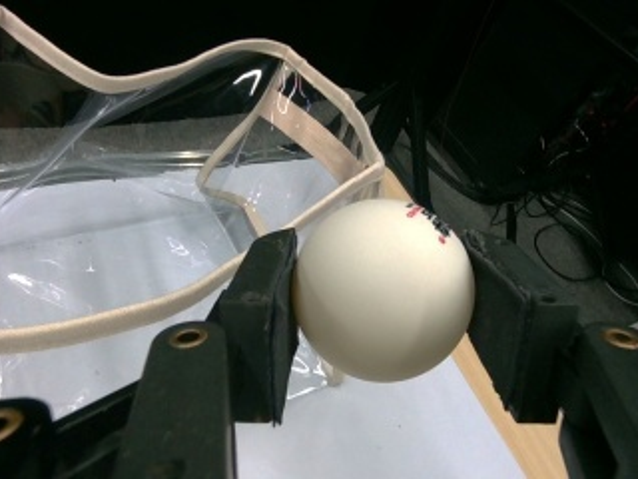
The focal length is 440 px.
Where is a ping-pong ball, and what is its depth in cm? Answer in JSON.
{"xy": [383, 274], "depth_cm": 8.4}
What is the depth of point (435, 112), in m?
1.484
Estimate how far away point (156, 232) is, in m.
0.404
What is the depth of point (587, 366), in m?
0.065
